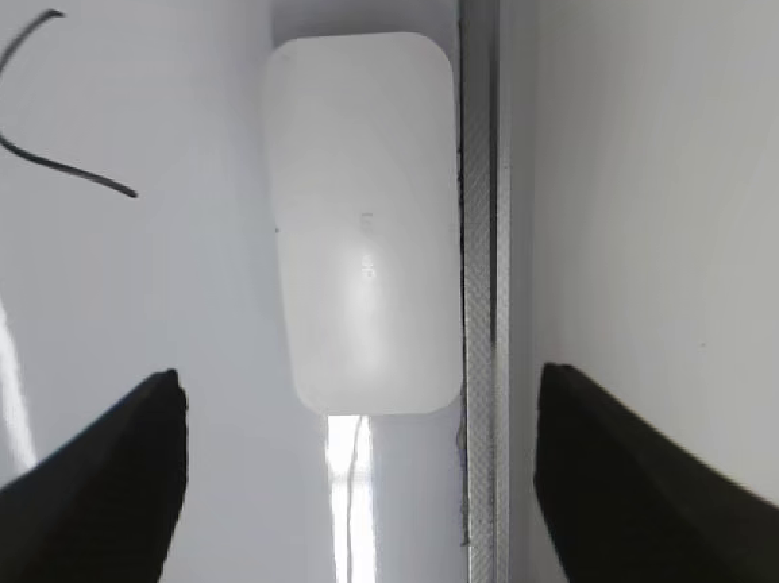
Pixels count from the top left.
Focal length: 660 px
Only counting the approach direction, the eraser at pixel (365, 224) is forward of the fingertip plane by 11.3 centimeters.
